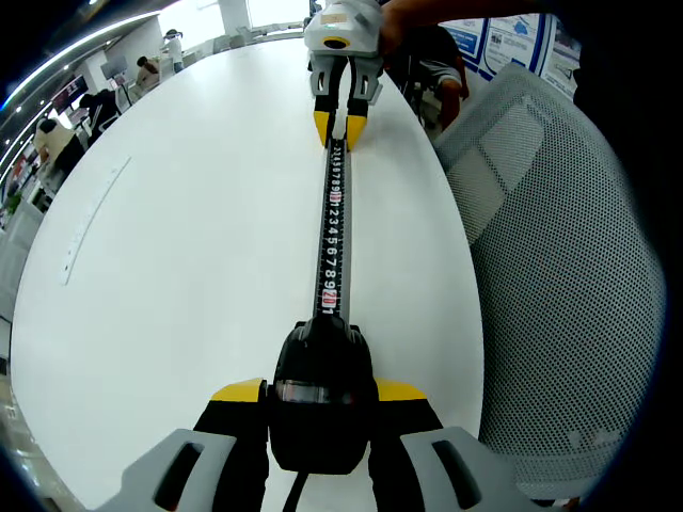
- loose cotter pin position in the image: no loose cotter pin in this image
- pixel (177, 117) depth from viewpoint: 366 mm
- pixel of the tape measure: (321, 400)
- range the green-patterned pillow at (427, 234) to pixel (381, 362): not in this picture
